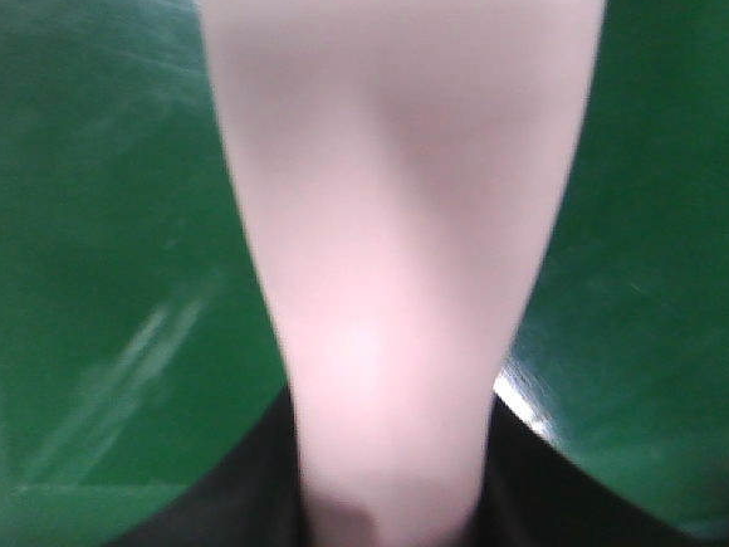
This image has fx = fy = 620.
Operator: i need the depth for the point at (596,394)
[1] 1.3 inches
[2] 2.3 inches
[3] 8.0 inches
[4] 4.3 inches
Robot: [3]
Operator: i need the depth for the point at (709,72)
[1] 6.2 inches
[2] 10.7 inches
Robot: [1]
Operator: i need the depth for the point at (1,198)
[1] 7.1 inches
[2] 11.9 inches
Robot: [1]
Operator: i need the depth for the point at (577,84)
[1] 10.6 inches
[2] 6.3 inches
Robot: [2]
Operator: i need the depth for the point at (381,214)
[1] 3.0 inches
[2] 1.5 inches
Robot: [1]
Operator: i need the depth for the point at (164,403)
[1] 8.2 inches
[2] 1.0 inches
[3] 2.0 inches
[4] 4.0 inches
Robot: [1]
